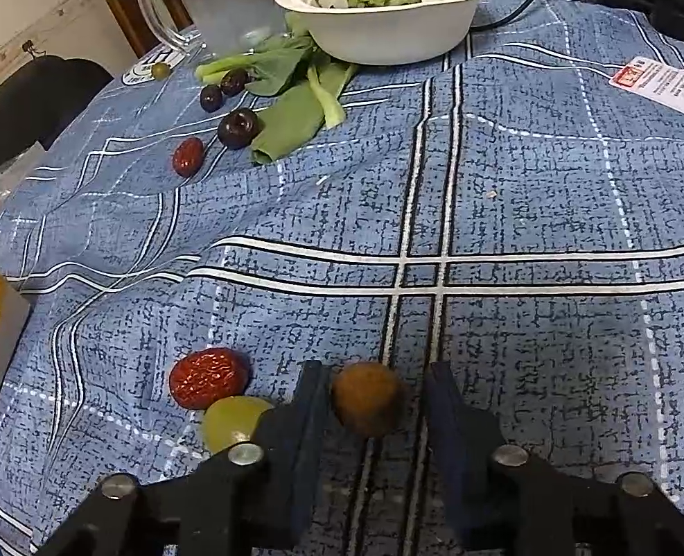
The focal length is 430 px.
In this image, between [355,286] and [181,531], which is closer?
[181,531]

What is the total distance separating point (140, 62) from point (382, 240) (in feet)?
1.74

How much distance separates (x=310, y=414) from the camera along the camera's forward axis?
9.5 cm

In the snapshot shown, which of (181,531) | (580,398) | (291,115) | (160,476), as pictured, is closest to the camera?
(181,531)

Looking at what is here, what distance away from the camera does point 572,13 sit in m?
0.24

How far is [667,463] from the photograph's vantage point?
83 millimetres

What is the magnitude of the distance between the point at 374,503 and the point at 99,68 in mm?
1462

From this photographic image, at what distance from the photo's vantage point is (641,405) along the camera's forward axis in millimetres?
96

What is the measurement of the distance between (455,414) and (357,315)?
0.210ft

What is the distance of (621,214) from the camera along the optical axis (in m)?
0.14

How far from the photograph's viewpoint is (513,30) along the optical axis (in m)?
0.25

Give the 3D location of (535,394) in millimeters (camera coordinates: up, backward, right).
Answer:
(-35, -112, 56)

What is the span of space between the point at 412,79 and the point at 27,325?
293 mm

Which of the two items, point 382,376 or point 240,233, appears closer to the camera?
point 382,376

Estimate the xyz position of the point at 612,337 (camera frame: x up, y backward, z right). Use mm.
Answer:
(-19, -112, 83)

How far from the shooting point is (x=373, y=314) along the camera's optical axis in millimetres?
147

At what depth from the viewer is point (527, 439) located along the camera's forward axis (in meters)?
0.10

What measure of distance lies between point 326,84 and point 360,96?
0.100ft

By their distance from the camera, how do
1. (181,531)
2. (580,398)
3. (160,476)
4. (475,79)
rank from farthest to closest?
(475,79), (160,476), (580,398), (181,531)

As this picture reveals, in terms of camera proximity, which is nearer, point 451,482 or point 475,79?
point 451,482

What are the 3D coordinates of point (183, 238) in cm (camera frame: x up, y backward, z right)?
(2.0, -21.1, -8.3)

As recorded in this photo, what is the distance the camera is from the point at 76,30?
1.14 metres

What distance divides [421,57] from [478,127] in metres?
0.09
